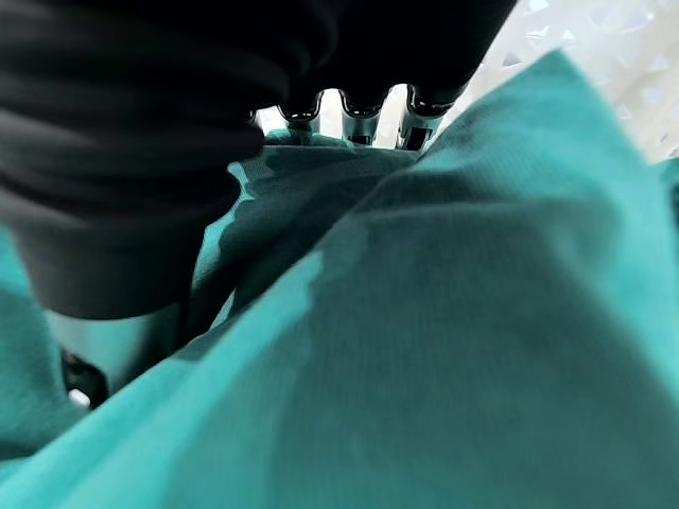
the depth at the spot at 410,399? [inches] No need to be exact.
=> 3 inches.
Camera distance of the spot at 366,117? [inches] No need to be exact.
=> 5 inches.
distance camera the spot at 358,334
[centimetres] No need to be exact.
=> 8 centimetres.
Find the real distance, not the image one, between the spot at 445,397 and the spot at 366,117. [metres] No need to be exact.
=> 0.11 metres.
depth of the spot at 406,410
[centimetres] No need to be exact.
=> 7 centimetres.
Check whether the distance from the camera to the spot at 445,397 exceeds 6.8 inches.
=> No.
